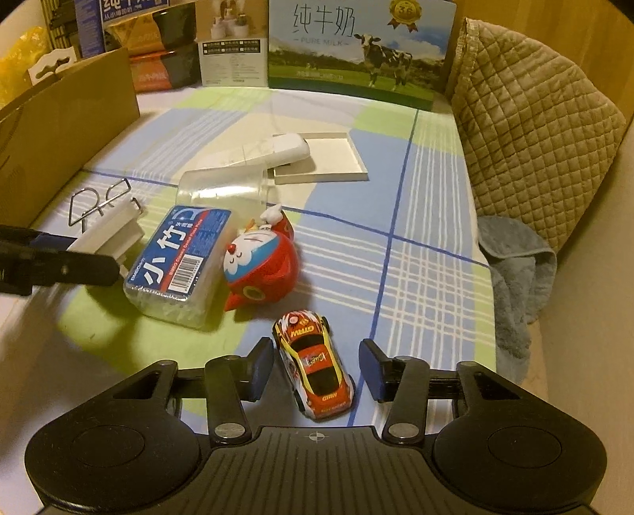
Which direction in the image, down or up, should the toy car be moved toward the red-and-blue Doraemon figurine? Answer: up
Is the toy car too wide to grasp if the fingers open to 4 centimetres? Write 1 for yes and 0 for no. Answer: 0
